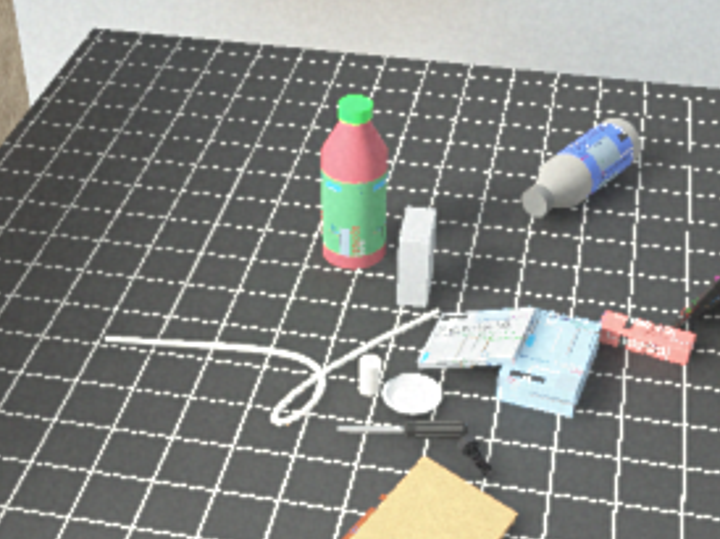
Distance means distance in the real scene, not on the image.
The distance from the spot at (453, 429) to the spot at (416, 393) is 66 millimeters.
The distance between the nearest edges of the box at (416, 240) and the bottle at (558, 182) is 130 millimeters.
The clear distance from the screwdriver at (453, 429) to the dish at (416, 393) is 12 millimeters.
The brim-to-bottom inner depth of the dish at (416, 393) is 6 millimeters.
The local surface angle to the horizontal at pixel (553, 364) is 0 degrees.
